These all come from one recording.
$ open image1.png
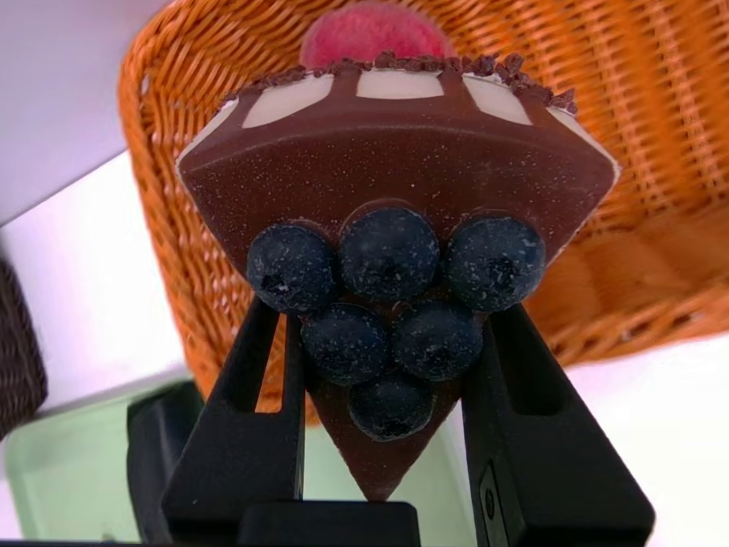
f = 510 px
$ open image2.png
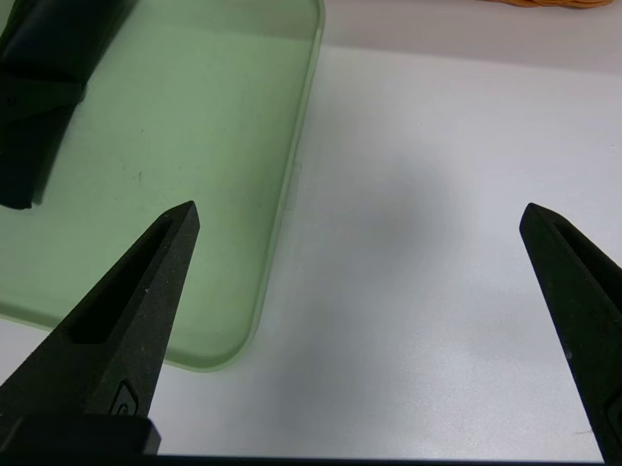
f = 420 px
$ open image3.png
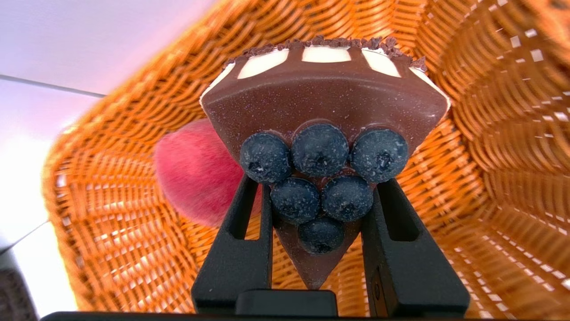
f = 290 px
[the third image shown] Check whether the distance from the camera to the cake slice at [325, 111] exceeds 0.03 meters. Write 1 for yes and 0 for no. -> 1
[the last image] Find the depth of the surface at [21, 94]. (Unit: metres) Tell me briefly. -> The depth of the surface at [21, 94] is 0.217 meters.
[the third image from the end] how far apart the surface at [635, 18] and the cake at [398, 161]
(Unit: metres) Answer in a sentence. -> The Euclidean distance from the surface at [635, 18] to the cake at [398, 161] measures 0.216 meters.
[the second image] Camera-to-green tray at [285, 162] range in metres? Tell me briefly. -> The depth at the green tray at [285, 162] is 0.278 meters.
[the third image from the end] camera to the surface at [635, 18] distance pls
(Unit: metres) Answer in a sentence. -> In camera coordinates, the surface at [635, 18] has a depth of 0.228 meters.
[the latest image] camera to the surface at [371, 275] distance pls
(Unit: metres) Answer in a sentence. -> In camera coordinates, the surface at [371, 275] has a depth of 0.082 meters.
